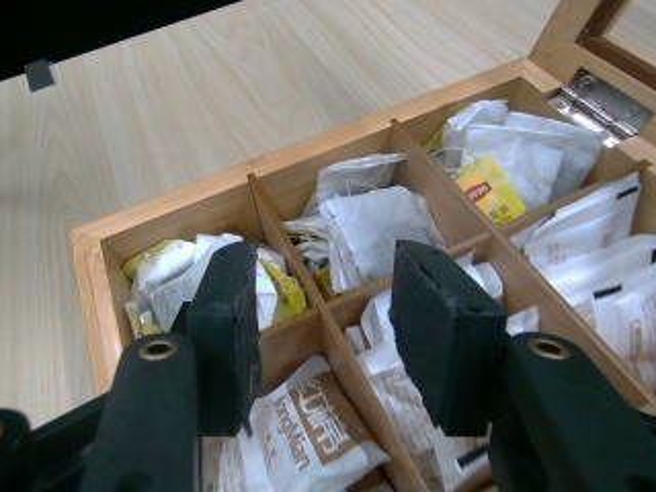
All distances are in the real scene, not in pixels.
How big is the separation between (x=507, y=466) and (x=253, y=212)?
15.2 cm

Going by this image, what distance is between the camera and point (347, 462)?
136mm

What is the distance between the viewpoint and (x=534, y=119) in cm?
19.9

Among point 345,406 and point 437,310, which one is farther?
point 345,406

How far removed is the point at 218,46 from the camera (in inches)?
15.20

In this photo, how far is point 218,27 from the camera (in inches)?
15.91

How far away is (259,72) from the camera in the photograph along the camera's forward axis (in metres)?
0.359

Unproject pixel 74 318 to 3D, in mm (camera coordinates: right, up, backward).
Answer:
(-142, -41, -236)

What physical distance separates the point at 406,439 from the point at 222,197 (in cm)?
11.6

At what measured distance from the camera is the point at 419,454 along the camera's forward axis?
0.133 meters

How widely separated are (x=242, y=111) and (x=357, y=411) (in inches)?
9.83

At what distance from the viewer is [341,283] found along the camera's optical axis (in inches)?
6.55

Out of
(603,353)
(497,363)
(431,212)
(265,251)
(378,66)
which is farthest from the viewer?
(378,66)

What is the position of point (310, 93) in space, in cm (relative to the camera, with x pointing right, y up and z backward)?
(-1.4, 11.7, -34.0)

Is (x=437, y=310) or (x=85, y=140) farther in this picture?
(x=85, y=140)

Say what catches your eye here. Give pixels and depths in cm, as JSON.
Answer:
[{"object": "tea box", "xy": [91, 269], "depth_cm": 16.6}]

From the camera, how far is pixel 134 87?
35.8cm

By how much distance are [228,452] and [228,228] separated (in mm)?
94
